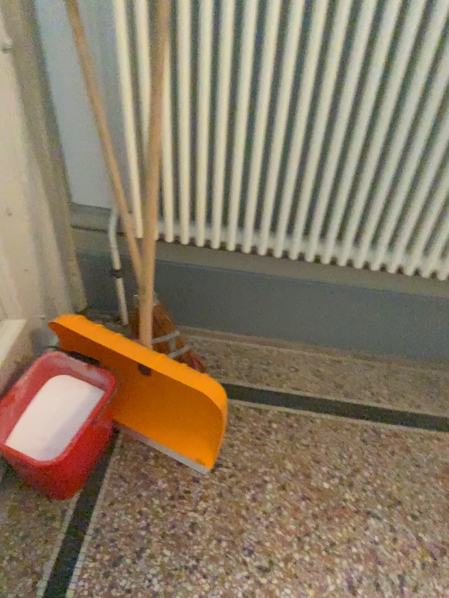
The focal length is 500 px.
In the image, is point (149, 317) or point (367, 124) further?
point (149, 317)

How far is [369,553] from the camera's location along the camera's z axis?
4.15 feet

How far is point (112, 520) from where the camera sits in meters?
1.30

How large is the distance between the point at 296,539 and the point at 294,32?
47.7 inches

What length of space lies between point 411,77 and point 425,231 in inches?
15.6

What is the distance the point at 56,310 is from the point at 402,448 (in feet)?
3.77

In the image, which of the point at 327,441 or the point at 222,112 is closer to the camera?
the point at 222,112

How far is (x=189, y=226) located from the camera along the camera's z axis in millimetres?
1400

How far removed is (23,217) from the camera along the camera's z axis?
51.7 inches

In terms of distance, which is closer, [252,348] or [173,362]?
[173,362]

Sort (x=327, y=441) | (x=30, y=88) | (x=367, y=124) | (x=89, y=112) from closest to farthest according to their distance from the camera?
(x=367, y=124) < (x=30, y=88) < (x=89, y=112) < (x=327, y=441)

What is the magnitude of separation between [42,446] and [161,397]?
34 cm

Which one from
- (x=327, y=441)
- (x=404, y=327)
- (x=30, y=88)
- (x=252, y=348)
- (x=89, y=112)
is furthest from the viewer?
(x=252, y=348)

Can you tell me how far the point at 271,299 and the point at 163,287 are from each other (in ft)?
1.20

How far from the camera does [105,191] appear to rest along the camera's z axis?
151cm

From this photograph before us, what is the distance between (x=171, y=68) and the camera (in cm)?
121

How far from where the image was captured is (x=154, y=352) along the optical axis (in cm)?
130

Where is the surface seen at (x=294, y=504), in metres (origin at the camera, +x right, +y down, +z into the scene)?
(0.19, 0.58, 1.35)

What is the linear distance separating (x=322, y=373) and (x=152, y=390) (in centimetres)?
59

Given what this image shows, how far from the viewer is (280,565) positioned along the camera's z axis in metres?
1.24

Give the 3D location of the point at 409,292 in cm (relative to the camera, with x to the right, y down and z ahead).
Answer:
(57, 0, 152)

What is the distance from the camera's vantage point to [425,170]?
1.20 metres

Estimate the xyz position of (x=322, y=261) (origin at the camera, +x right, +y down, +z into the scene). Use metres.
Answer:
(0.29, -0.09, 1.45)
